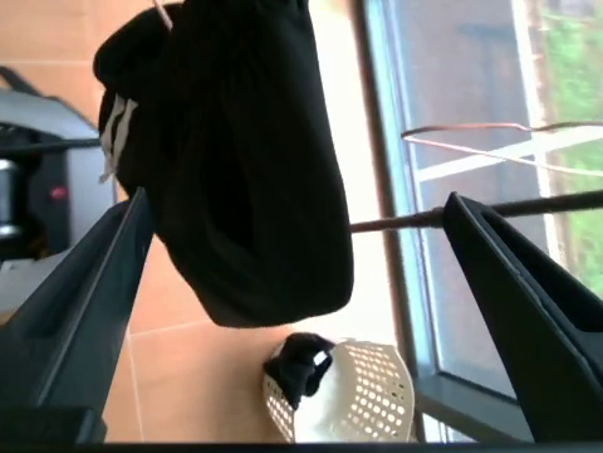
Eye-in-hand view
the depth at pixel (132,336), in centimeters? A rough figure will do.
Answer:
That's 119 centimeters.
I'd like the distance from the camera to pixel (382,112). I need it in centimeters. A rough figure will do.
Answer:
I'd say 153 centimeters.
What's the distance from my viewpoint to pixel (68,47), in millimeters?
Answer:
Around 1127 millimeters.
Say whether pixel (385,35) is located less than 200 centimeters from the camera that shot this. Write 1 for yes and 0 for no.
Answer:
1
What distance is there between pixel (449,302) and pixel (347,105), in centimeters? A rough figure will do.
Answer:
I'd say 81 centimeters.
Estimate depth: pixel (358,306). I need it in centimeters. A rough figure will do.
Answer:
152 centimeters from the camera.
